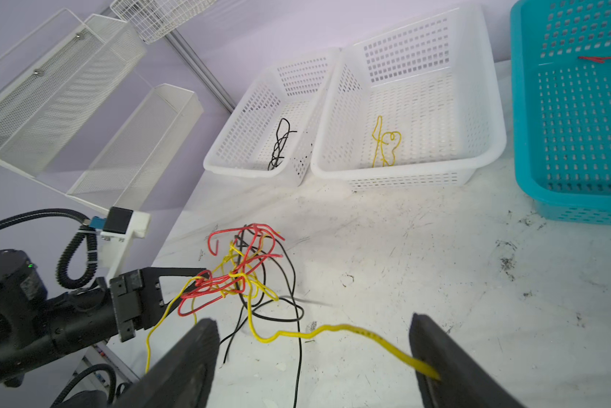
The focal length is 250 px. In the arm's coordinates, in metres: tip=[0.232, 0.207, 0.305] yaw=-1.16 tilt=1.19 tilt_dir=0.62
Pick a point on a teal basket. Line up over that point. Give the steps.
Teal basket: at (591, 178)
Where the gripper would land: (422, 373)
Gap right in the picture: about 0.258 m
Gap up in the picture: about 0.181 m
Picture right, in the arm's axes = (cos(yaw), sin(yaw)) = (cos(-1.16), sin(-1.16)) = (0.399, -0.917)
Picture up, in the arm's axes = (-sin(yaw), cos(yaw)) = (0.917, 0.399)
Move = gap right * picture right + gap up * picture up = 0.258 * (0.399, -0.917) + 0.181 * (0.917, 0.399) = (0.269, -0.164) m
New position = tip + move = (0.232, 0.207) + (0.269, -0.164) = (0.501, 0.043) m
Distance to move = sqrt(0.269^2 + (-0.164)^2) = 0.315 m
Lined up before the move (within 0.02 m)? 0.315 >= 0.02, so no
